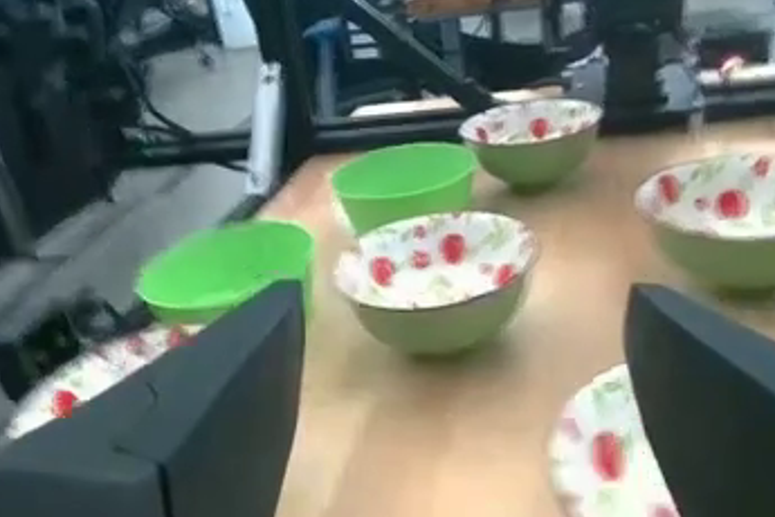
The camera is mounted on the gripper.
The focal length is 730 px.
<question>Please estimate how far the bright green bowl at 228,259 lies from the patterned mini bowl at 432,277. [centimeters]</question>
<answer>My estimate is 14 cm.</answer>
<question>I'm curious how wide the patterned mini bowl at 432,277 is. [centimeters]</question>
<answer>Just about 12 cm.</answer>
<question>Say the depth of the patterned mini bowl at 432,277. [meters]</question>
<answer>I'd estimate 0.48 m.</answer>
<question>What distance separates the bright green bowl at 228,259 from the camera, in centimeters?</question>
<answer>Its depth is about 50 cm.</answer>
